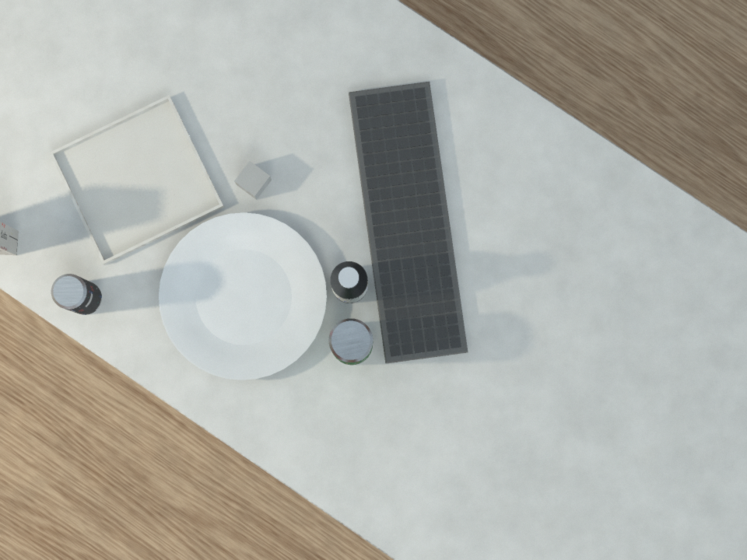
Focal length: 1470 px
Find the depth of the plate at pixel (x=242, y=296). [m] -> 2.30 m
Is the tray at pixel (x=136, y=180) at less than 4 m from the camera? -> yes
Estimate how far from the lens the keyboard at pixel (x=408, y=222) is. [m] -> 2.31 m
need distance point (x=457, y=291) to the can at pixel (x=351, y=341)
[m] -> 0.21 m
The can at pixel (x=351, y=341) is how far from the camera, in m? -> 2.18 m
What is the depth value of point (x=457, y=291), in m? -> 2.30 m
depth from camera for point (x=113, y=179)
[m] -> 2.32 m
